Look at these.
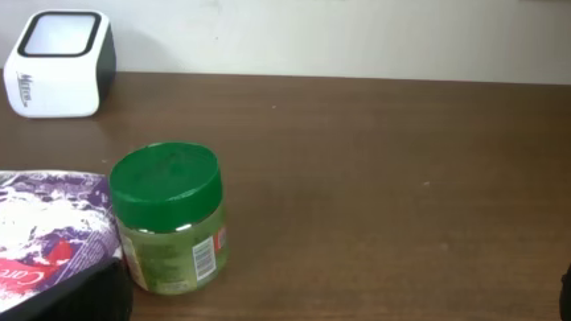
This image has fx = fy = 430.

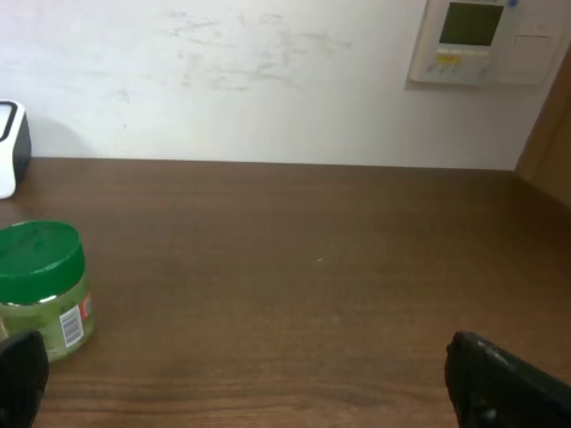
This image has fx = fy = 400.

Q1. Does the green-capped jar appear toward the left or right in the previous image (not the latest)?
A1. left

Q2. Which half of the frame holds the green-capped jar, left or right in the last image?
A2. left

